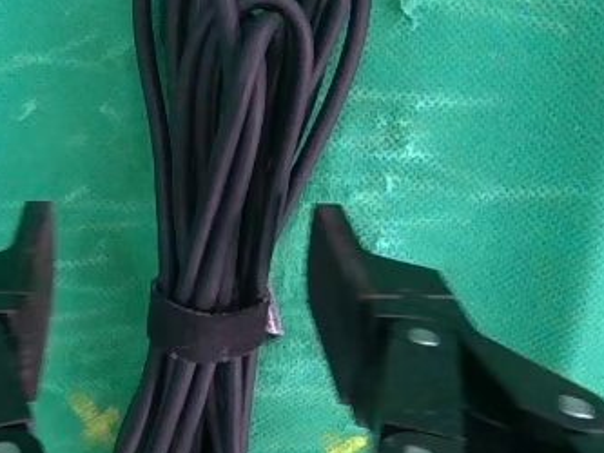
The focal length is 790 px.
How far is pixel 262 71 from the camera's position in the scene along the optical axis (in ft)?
0.489

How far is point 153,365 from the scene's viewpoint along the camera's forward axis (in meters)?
0.166

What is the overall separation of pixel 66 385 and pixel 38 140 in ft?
0.201

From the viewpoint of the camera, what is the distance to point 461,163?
183 mm

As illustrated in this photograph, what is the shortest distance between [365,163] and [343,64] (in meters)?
0.027

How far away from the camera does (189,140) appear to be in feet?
0.511

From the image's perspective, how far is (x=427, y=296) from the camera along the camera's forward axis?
139 mm

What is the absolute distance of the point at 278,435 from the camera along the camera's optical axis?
197 millimetres

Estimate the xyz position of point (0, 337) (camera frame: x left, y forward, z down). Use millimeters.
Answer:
(44, 111, 17)

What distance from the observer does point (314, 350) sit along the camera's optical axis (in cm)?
19.1

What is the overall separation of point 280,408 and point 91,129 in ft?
0.266

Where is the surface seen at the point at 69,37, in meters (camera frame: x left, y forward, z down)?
(0.050, 0.165, -0.042)

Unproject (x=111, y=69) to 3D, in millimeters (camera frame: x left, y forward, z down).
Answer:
(42, 169, -35)

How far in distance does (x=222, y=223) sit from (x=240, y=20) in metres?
0.039

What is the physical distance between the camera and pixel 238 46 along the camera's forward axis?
14.9 centimetres

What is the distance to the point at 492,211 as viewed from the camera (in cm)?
18.7

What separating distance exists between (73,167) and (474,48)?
0.296ft

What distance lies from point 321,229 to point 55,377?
0.080 metres
